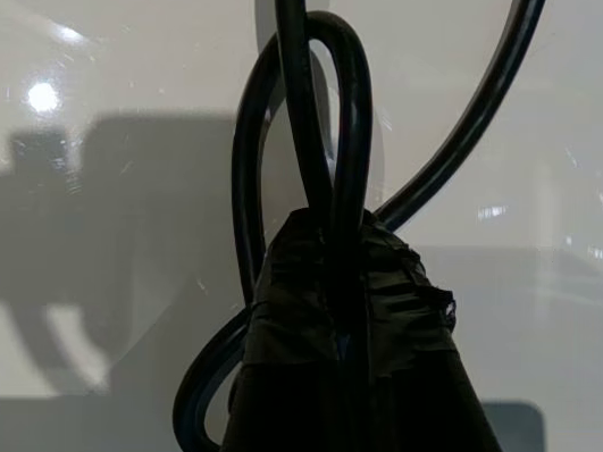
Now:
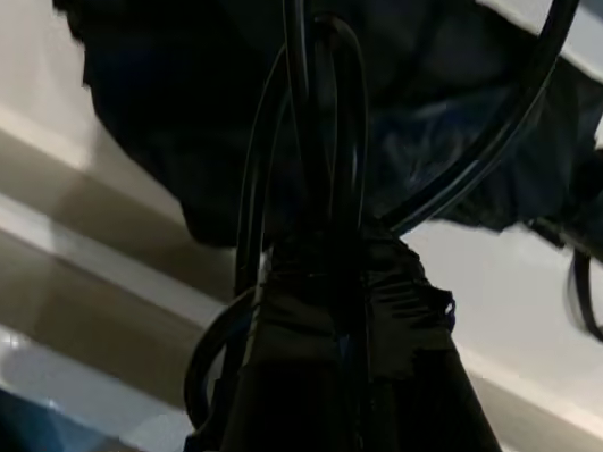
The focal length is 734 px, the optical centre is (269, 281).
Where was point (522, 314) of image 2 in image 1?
out of view
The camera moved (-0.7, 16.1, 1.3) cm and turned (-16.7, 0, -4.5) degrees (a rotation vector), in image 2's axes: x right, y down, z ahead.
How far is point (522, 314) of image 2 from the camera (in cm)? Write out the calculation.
In image 1: out of view, so can't triangulate
Estimated depth ≈ 33.9 cm
